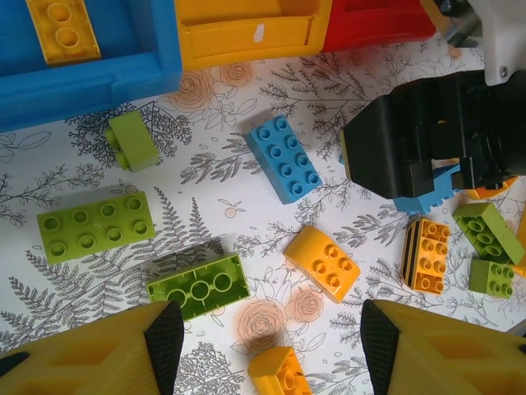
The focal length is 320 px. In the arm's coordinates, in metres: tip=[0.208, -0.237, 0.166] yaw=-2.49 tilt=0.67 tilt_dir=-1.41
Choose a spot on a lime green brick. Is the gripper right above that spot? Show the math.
Lime green brick: pixel (197, 285)
Where the gripper would land: (202, 272)
Error right in the picture ≈ -0.004 m
Error up in the picture ≈ -0.008 m
Picture right, in the arm's axes = (cos(yaw), sin(yaw)) = (cos(-2.49), sin(-2.49)) = (-0.795, -0.606)
Picture up, in the arm's axes = (-sin(yaw), cos(yaw)) = (0.606, -0.795)
Move = error right × picture right + error up × picture up = -0.004 × (-0.795, -0.606) + (-0.008) × (0.606, -0.795) = (-0.002, 0.009) m
Target = tip + move = (0.208, -0.237) + (-0.002, 0.009) = (0.206, -0.228) m
Length of the move = √((-0.002)² + 0.009²) = 0.009 m
Lined up (within 0.02 m)? 0.009 < 0.02, so yes
